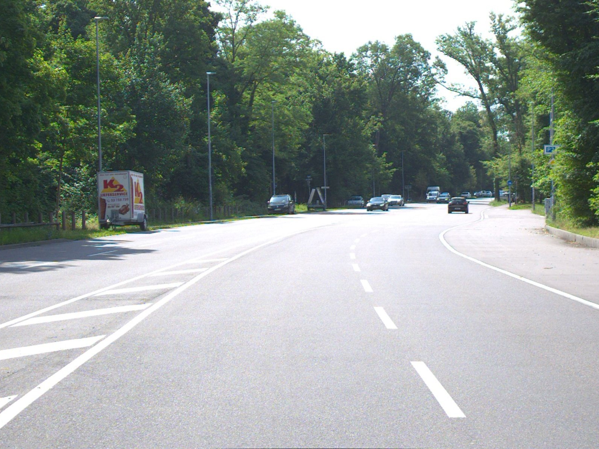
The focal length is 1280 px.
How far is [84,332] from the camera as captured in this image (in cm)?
1427

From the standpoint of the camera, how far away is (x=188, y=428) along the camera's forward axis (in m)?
8.48

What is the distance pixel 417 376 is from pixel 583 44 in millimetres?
42525

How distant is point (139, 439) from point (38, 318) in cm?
824

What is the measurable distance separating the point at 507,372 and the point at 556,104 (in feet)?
180

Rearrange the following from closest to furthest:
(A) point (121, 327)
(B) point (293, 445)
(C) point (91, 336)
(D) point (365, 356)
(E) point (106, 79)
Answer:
(B) point (293, 445), (D) point (365, 356), (C) point (91, 336), (A) point (121, 327), (E) point (106, 79)

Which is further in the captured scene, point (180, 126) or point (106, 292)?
point (180, 126)

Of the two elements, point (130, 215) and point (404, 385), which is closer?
point (404, 385)

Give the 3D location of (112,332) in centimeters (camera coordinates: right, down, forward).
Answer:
(-210, 120, 1441)

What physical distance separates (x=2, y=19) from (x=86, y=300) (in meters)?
24.9

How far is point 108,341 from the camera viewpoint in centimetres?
1357

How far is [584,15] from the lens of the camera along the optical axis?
50.6 m

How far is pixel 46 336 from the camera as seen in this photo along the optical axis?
1397 cm

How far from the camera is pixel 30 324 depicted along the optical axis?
15156 millimetres

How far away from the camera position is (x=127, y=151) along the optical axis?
76.1 m

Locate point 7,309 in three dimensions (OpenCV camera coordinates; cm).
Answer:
(-388, 113, 1710)

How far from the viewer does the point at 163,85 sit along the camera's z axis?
7397 cm

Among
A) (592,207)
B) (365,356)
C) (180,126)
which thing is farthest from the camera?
(180,126)

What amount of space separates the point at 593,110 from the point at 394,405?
42646 millimetres

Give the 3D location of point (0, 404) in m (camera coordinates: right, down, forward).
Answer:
(-2.18, 1.30, 9.36)

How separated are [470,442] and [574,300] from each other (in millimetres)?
11382

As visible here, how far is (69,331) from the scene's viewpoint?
14.3 metres

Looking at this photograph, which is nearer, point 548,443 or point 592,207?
point 548,443
